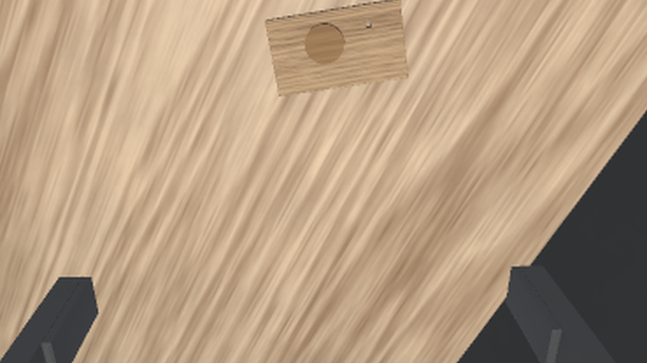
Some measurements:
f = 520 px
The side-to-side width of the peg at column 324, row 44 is 2.7 cm.
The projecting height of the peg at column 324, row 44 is 0.8 cm.
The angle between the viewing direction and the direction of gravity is 23°.
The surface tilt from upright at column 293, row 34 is 90°.
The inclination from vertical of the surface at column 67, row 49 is 90°.
